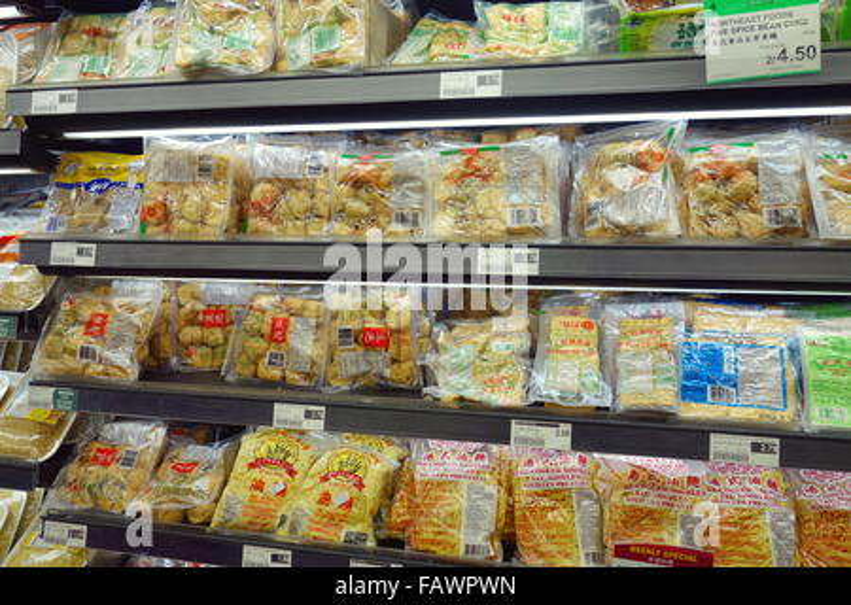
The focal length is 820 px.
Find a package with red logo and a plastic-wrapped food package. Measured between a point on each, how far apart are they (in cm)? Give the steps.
Package with red logo: pixel (101, 331), depth ≈ 112.7 cm
Plastic-wrapped food package: pixel (498, 191), depth ≈ 99.6 cm
Offset in the image plane ≈ 56.4 cm
Depth offset = 112.7 − 99.6 = 13.1 cm
Straight-line distance = √(offset in the image plane² + depth offset²) = √(56.4² + 13.1²) = 57.9 cm
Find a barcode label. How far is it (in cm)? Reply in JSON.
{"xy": [471, 84], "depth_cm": 92.0}
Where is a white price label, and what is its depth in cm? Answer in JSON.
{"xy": [744, 449], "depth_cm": 87.2}
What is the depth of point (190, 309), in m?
1.177
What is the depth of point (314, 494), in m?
1.062
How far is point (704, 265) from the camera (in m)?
0.876
